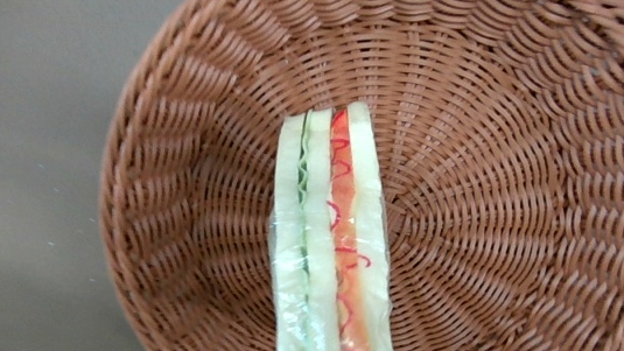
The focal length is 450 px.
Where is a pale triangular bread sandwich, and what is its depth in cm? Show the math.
Pixel: (331, 286)
Edges: (271, 283), (389, 275)
Apparent span = √((389 - 271)² + (283 - 275)²) = 118 px
Actual span ≈ 5.1 cm
Distance from the camera = focal length × actual span / apparent span = 450 × 5.1 / 118 = 19.4 cm
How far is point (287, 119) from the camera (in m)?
0.242
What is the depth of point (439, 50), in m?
0.240
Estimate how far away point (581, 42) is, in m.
0.203
